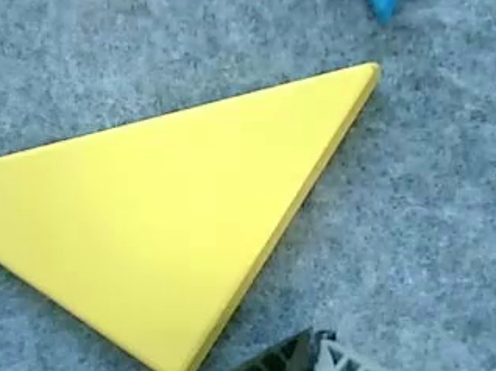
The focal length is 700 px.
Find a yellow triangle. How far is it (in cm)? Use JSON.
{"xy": [144, 223], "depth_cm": 12.4}
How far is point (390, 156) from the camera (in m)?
0.129
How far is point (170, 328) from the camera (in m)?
0.122
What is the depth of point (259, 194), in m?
0.123
